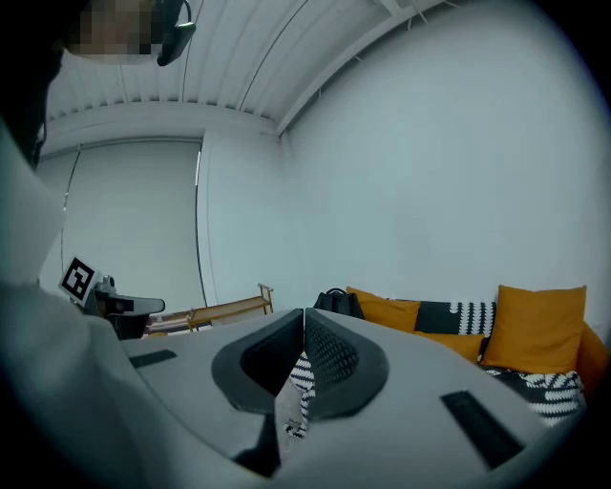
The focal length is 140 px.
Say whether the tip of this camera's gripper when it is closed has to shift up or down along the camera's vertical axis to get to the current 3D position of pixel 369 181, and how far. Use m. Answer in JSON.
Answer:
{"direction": "up", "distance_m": 0.476}

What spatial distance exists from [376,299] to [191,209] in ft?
5.819

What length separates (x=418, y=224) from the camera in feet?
2.337

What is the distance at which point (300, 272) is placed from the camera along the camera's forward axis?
5.407 feet

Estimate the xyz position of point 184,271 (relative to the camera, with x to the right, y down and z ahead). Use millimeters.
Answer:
(-1165, 283, 1125)

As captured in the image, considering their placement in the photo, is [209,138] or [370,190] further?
[209,138]

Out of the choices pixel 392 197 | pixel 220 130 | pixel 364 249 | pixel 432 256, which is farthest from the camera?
pixel 220 130

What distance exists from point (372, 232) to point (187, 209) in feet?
5.511

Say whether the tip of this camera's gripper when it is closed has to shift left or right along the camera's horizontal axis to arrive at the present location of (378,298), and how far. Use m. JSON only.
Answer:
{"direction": "right", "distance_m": 0.459}

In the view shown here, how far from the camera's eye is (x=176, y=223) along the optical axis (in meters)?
1.108

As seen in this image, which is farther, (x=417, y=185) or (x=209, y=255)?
(x=209, y=255)

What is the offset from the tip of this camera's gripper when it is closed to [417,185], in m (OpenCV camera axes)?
(0.646, -0.378, 0.575)

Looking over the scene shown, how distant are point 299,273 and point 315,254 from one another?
1.246ft

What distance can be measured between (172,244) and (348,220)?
1.615m

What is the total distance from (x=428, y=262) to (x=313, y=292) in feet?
3.617

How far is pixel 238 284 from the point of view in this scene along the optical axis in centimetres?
123.6

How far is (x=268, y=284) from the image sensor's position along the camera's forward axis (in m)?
1.415

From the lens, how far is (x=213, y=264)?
1.125m

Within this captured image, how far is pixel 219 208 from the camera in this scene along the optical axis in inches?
47.07

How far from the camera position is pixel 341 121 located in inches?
39.74

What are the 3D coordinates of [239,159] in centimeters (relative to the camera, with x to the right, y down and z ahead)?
(-72.1, -88.8, 133.7)

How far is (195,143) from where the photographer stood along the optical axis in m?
1.203

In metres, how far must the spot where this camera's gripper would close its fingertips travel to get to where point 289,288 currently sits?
1.532

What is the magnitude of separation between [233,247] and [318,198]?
0.915m

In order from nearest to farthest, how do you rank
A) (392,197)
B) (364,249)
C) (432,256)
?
(432,256)
(392,197)
(364,249)

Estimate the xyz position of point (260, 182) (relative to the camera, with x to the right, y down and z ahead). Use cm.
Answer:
(-50.6, -64.4, 146.4)

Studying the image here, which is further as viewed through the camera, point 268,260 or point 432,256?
point 268,260
